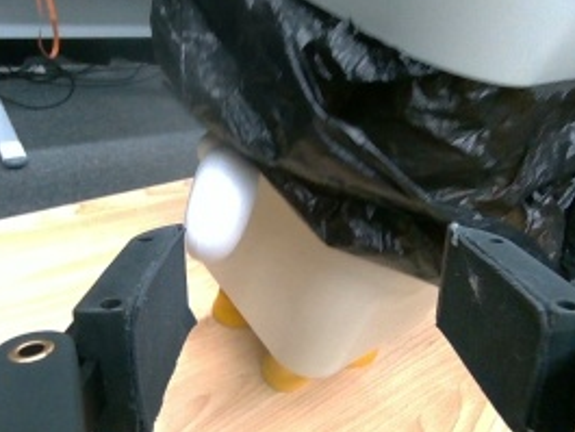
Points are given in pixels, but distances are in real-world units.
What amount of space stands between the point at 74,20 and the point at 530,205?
1798 mm

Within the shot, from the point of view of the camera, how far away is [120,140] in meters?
1.66

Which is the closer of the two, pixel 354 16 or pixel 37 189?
pixel 354 16

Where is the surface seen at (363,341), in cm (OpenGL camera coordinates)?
(4.5, -7.5, -27.7)

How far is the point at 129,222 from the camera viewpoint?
17.51 inches

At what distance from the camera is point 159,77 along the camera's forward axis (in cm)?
210.9

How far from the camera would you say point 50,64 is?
6.322 feet

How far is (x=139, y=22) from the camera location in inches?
69.90

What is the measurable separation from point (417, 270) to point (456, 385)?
0.854 ft

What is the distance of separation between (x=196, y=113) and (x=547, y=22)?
11.1 cm

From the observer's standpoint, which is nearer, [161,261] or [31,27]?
[161,261]

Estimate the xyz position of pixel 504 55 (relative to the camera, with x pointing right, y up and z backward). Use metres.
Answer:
(0.063, 0.047, -0.141)

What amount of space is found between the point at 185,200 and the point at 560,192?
34.9 cm

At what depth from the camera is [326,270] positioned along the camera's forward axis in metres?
0.23

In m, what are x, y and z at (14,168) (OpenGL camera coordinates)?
(-0.835, 0.146, -1.403)

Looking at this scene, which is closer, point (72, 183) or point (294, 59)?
point (294, 59)

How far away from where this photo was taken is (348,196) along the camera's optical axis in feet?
0.58

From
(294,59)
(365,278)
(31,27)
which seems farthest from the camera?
(31,27)

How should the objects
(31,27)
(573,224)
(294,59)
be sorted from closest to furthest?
(294,59)
(573,224)
(31,27)

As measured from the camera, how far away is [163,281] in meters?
0.08

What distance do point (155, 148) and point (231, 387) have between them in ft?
4.72

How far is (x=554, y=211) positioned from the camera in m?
0.23

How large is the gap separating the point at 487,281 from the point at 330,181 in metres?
0.07
